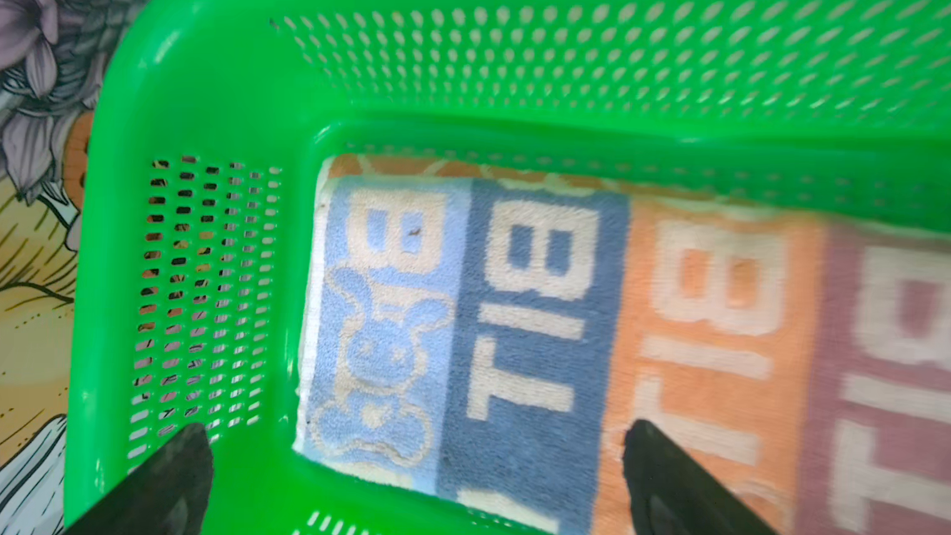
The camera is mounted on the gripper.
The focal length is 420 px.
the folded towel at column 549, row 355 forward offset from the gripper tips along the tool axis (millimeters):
66
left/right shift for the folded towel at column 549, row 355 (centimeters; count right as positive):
5.4
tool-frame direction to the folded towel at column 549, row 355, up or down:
down
